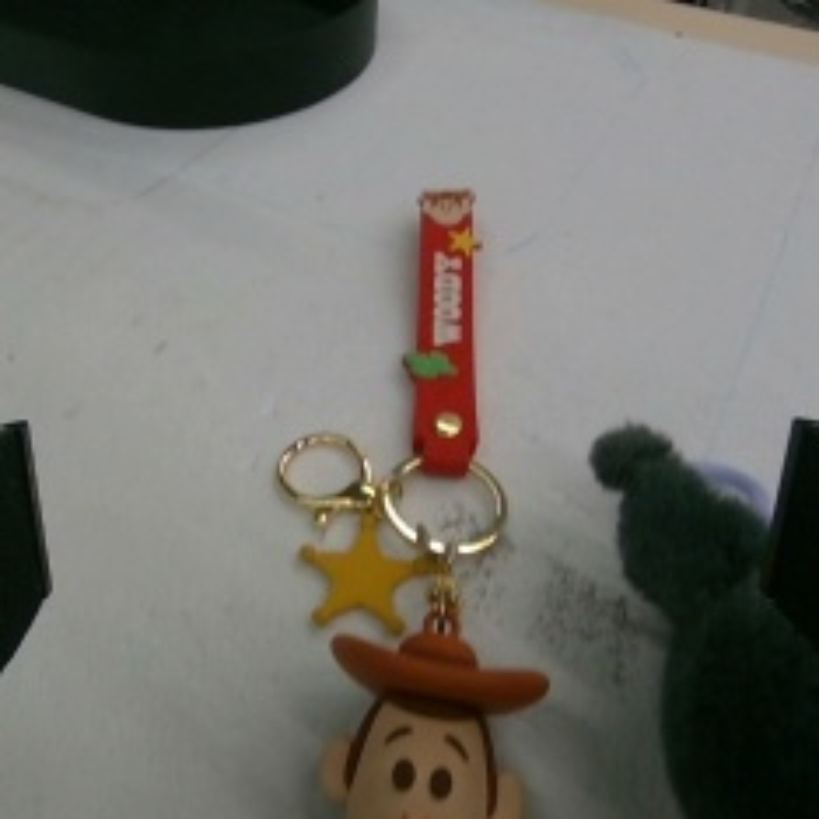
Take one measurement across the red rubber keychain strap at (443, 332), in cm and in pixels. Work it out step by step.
Physical size ~ 1.6 cm
Edge pixels: (418, 332), (474, 332)
Size in pixels = 474 - 418 = 56 px
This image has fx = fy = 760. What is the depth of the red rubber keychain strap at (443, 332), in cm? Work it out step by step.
Depth = focal length * physical size / size in pixels = 760 * 1.6 / 56 = 21.7 cm
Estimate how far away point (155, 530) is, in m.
0.186
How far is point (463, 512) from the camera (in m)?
0.187
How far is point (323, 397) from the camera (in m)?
0.212
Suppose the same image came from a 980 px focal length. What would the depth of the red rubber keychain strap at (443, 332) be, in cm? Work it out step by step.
Depth = focal length * physical size / size in pixels = 980 * 1.6 / 56 = 28.0 cm
